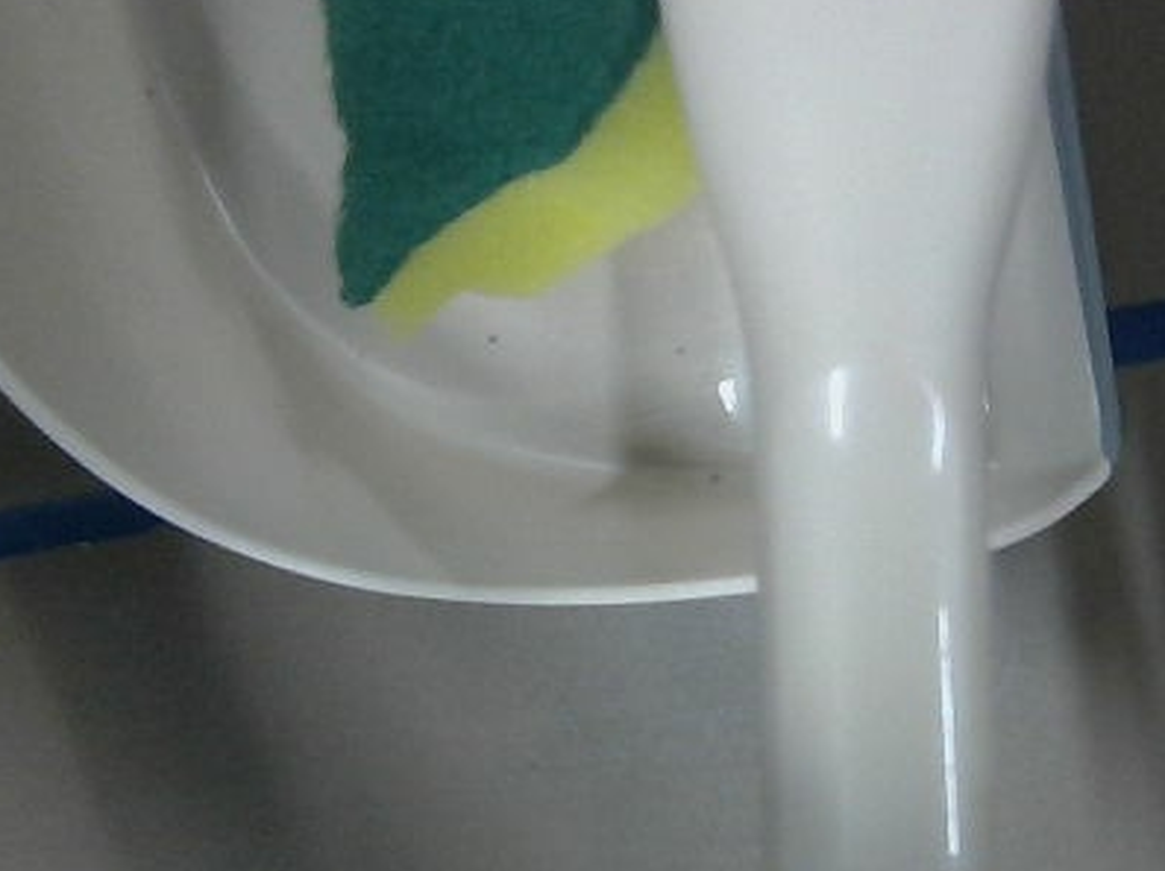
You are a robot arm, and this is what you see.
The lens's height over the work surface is 23.3 centimeters.
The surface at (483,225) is 5.2 centimeters above the work surface.
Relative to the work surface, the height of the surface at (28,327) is 5.6 centimeters.
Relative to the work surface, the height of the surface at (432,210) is 5.2 centimeters.
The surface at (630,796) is 0.0 centimeters above the work surface.
